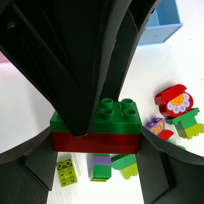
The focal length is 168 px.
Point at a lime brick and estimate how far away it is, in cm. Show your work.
Location: (66, 172)
Edges: (63, 160), (69, 185)
Size in pixels = √((69 − 63)² + (185 − 160)²) = 26 px
Actual size ≈ 4.8 cm
Depth = focal length × actual size / size in pixels = 168 × 4.8 / 26 = 31.0 cm
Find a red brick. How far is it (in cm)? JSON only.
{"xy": [95, 142], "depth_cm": 12.2}
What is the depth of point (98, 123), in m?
0.113
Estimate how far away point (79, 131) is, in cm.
10.5
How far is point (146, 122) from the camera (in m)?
0.358
